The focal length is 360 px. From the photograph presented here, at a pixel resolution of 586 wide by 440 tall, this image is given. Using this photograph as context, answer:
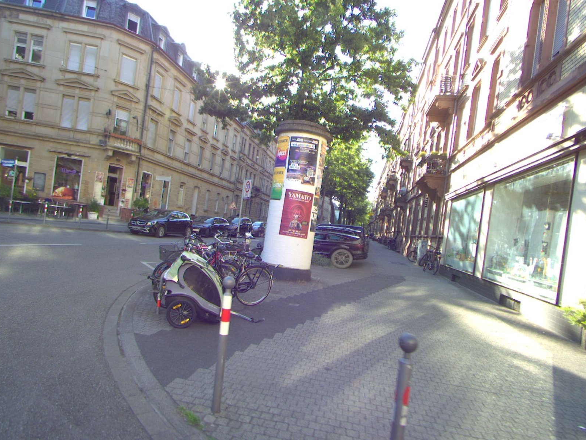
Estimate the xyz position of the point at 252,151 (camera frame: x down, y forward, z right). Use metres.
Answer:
(-9.20, 51.14, -5.70)

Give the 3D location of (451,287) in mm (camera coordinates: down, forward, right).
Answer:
(2170, 12210, 5322)

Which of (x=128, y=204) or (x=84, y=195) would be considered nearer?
(x=84, y=195)

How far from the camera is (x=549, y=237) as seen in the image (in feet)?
30.0

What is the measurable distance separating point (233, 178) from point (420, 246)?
29.4 meters

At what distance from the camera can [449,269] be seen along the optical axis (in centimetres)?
1446

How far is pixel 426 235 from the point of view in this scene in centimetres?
2207

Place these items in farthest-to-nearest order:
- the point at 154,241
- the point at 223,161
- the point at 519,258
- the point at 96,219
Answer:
the point at 223,161, the point at 96,219, the point at 154,241, the point at 519,258

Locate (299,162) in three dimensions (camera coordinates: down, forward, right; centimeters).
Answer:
(-148, 974, 15)

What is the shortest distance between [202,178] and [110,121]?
40.8 ft

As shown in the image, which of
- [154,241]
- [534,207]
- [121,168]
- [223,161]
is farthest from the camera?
[223,161]

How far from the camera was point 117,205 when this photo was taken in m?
25.4

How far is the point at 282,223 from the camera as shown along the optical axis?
32.0 ft

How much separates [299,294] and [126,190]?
21085 millimetres

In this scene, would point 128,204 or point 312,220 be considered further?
point 128,204

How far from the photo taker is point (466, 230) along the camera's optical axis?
14.9m

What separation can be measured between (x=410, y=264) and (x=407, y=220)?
1037cm

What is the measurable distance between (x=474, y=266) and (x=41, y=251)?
12.5 metres

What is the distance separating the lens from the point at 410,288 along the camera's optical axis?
35.6 feet

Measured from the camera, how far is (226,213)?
44532mm

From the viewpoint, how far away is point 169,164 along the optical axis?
3004 centimetres

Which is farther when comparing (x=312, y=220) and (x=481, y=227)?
(x=481, y=227)

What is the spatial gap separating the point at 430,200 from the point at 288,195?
1322 centimetres
